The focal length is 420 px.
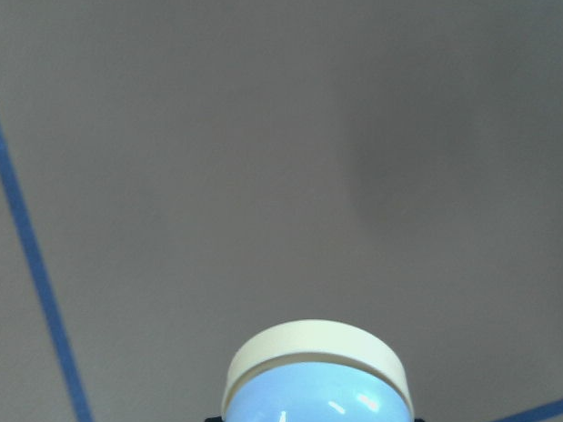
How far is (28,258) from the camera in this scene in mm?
270

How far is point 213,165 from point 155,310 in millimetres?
100

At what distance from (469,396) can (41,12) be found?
0.37 m

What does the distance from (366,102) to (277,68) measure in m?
0.06

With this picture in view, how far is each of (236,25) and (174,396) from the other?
0.786 feet

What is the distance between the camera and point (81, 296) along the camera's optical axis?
0.27m

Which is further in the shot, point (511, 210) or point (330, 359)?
point (511, 210)

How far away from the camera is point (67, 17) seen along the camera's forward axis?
26.0 cm

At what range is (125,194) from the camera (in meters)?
0.27

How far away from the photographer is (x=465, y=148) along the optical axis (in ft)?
0.88

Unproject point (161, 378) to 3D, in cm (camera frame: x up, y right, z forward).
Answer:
(-10.9, -7.8, 27.5)

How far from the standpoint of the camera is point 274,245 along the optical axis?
0.27m

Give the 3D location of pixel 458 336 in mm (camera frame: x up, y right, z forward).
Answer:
(-81, 115, 274)

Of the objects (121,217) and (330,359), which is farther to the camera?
(121,217)

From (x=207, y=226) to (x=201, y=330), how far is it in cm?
6.7

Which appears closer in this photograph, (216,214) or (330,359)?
(330,359)

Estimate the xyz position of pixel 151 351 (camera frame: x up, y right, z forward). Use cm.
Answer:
(-9.1, -8.4, 27.4)

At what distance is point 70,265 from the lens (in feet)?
0.89

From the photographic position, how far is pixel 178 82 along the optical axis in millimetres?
264

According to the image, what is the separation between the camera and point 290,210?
0.27 meters

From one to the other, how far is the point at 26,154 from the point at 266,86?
0.512 ft
